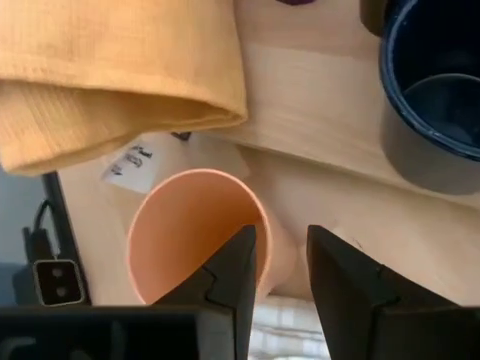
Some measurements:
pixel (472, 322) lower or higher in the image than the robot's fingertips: Lower
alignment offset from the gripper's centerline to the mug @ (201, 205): Left: 4.2 cm / down: 2.6 cm
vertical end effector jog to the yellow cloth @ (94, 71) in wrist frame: Up: 5.1 cm
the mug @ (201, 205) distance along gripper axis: 8.1 cm
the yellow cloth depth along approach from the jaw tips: 8.5 cm
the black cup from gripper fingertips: 18.6 cm
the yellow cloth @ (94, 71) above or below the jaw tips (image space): Above
